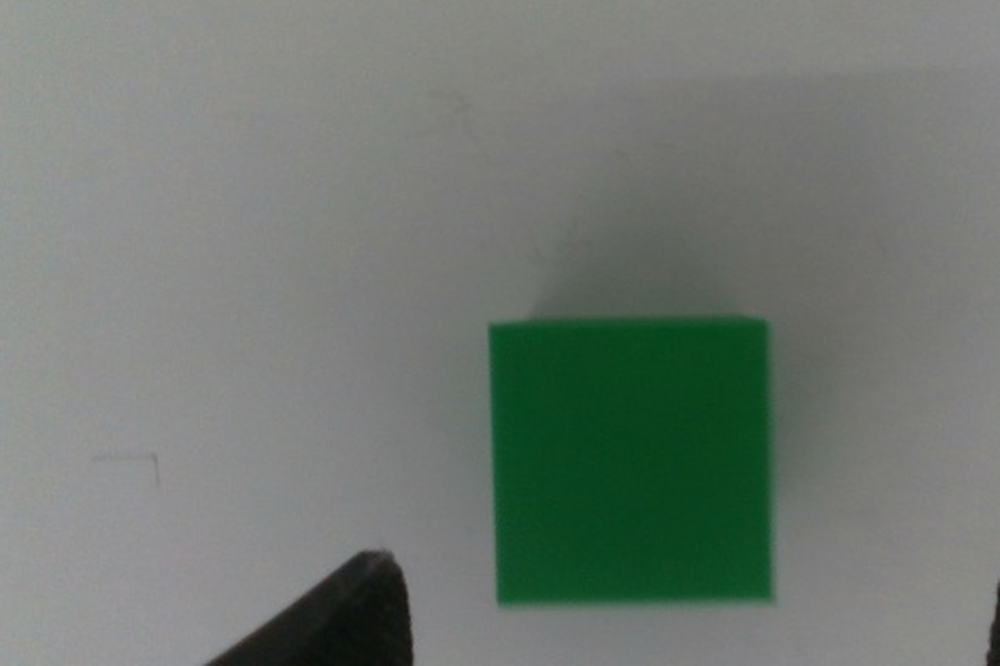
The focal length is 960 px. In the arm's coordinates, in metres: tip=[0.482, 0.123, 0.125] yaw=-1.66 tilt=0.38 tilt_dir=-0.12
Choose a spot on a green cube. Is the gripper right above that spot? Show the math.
Green cube: pixel (630, 398)
Spot straight below the gripper: (673, 558)
Offset right in the picture ~ -0.008 m
Offset up in the picture ~ 0.028 m
Picture right, in the arm's axes = (cos(yaw), sin(yaw)) = (cos(-1.66), sin(-1.66)) = (-0.089, -0.996)
Picture up, in the arm's axes = (-sin(yaw), cos(yaw)) = (0.996, -0.089)
Move = offset right * picture right + offset up * picture up = -0.008 * (-0.089, -0.996) + 0.028 * (0.996, -0.089) = (0.029, 0.005) m
New position = tip + move = (0.482, 0.123) + (0.029, 0.005) = (0.511, 0.128) m
Distance to move = sqrt(0.029**2 + 0.005**2) = 0.029 m
Lined up (within 0.02 m)? 0.029 >= 0.02, so no
